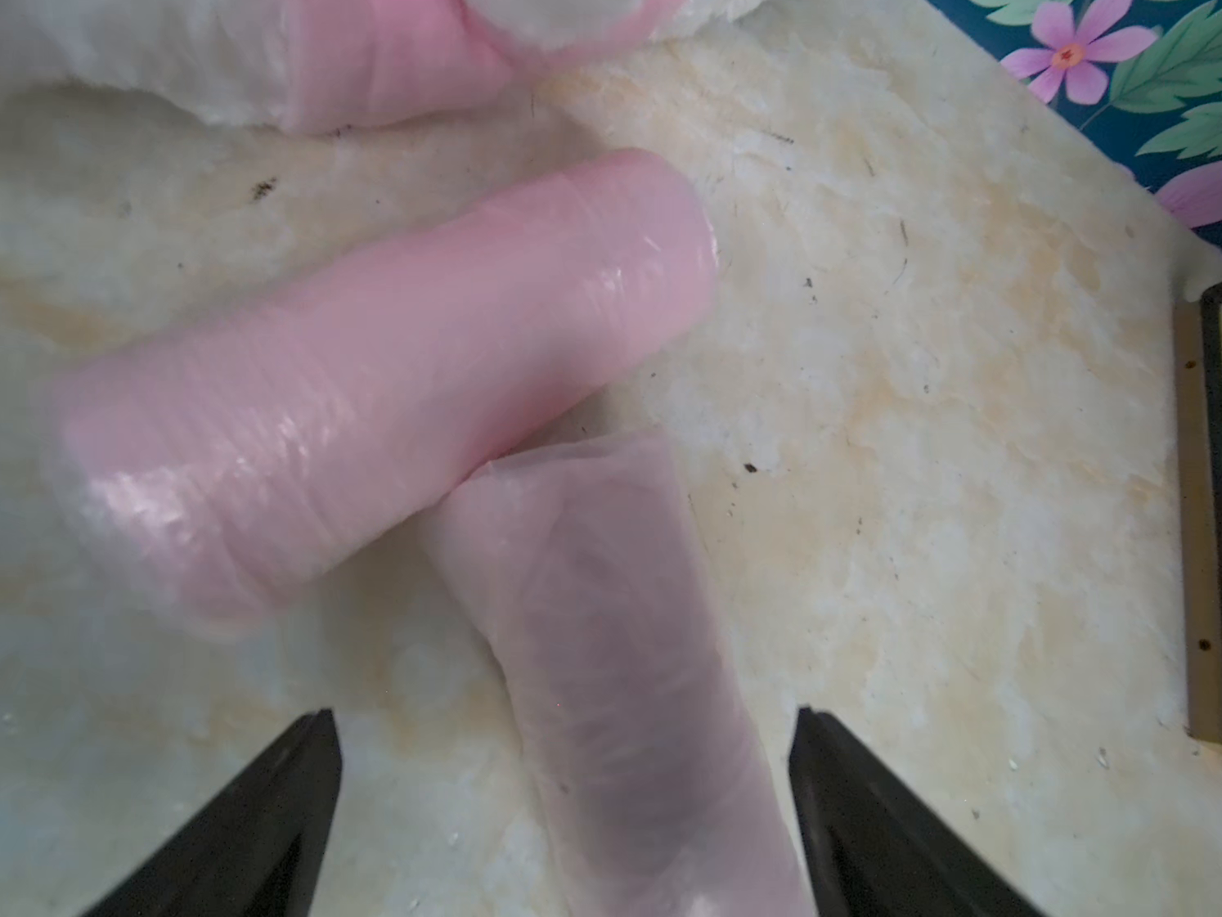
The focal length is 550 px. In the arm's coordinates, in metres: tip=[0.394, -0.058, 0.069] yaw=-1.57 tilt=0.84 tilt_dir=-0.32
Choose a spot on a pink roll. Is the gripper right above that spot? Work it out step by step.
Pink roll: at (624, 657)
Where the gripper would land: (553, 727)
Error right in the picture ≈ 0.012 m
Error up in the picture ≈ 0.012 m
Picture right, in the arm's axes = (cos(yaw), sin(yaw)) = (cos(-1.57), sin(-1.57)) = (0.001, -1.000)
Picture up, in the arm's axes = (-sin(yaw), cos(yaw)) = (1.000, 0.001)
Move = error right × picture right + error up × picture up = 0.012 × (0.001, -1.000) + 0.012 × (1.000, 0.001) = (0.012, -0.012) m
New position = tip + move = (0.394, -0.058) + (0.012, -0.012) = (0.406, -0.070) m
Length of the move = √(0.012² + (-0.012)²) = 0.017 m
Lined up (within 0.02 m)? 0.017 < 0.02, so yes
